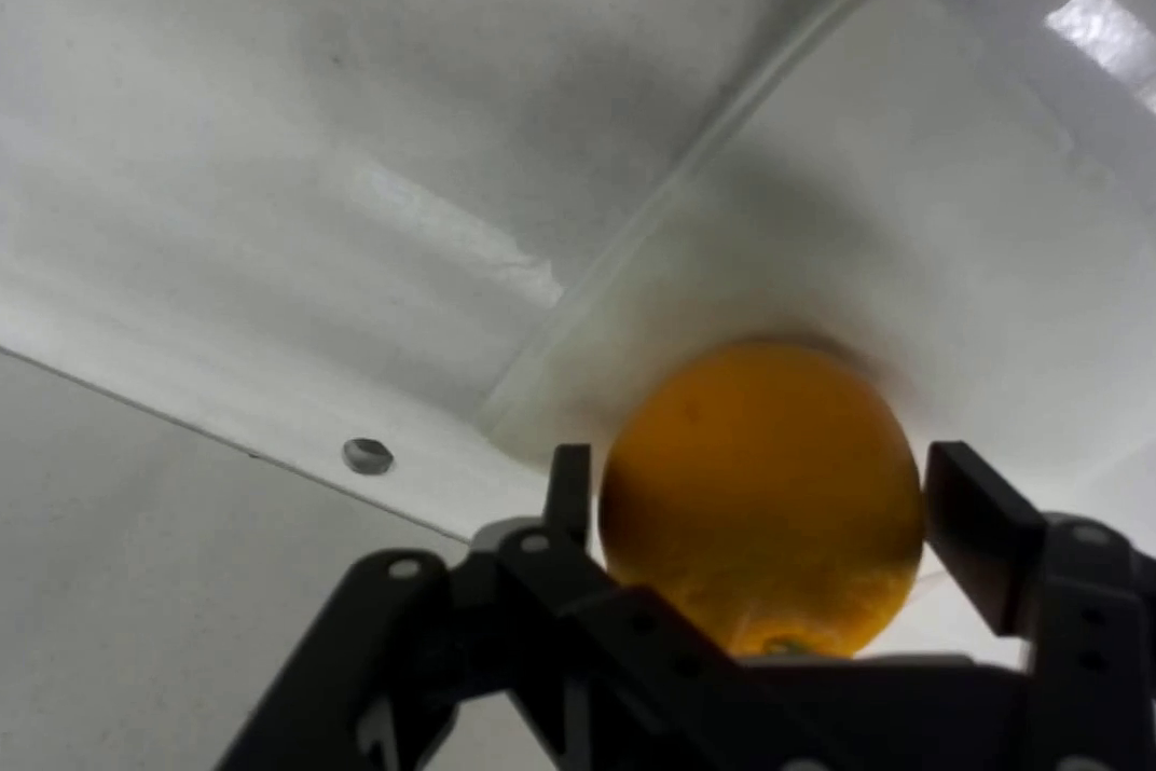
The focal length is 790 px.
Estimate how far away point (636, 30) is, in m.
0.135
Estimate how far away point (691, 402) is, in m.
0.153
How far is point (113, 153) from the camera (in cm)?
15.3
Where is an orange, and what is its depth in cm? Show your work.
Position in the image: (762, 497)
Edges: (636, 410), (911, 588)
Size in pixels = √((911 − 636)² + (588 − 410)²) = 328 px
Real size ≈ 6.1 cm
Depth = focal length × real size ÷ size in pixels = 790 × 6.1 ÷ 328 = 14.7 cm
